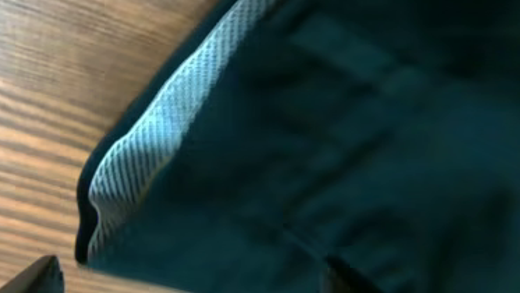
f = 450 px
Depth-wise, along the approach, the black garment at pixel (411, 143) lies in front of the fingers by 6 centimeters.
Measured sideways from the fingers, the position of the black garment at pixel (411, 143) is 7 centimeters to the right.
